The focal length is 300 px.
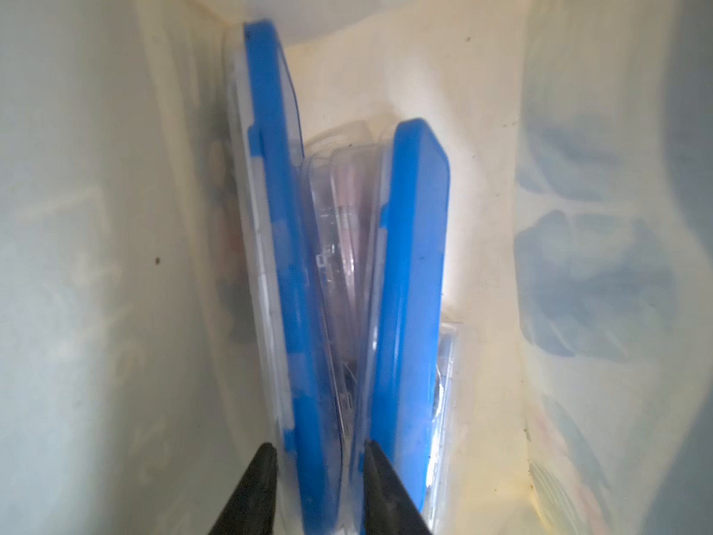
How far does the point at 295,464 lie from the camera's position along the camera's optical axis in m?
0.087

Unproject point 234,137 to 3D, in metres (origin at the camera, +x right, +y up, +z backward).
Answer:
(-0.039, 0.038, -0.091)

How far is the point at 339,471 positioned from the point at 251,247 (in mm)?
74

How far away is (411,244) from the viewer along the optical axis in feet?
0.329

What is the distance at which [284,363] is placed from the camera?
0.088m

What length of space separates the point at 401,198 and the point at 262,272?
50mm

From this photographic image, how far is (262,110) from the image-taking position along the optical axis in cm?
8.9

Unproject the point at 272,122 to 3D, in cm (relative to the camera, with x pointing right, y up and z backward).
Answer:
(-2.6, 4.1, -9.0)

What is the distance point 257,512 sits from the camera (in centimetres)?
6.3

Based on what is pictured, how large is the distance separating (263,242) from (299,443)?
0.190 feet

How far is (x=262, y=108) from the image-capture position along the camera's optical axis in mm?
90

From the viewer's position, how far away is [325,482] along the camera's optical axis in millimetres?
90

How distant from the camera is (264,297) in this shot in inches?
3.50

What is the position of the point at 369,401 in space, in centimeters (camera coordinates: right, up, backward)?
(0.4, -4.1, -9.7)

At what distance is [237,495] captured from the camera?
6.4 centimetres
